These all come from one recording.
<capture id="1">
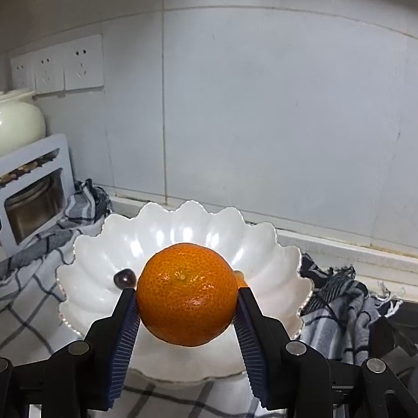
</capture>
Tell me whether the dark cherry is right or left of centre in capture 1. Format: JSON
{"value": "left"}
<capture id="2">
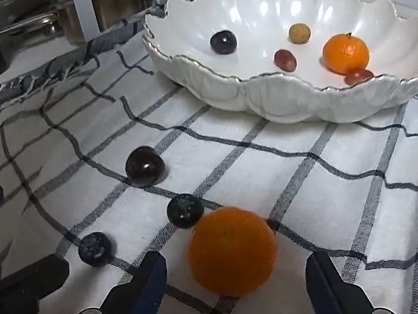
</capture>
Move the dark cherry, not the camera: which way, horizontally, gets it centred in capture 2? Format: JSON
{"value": "right"}
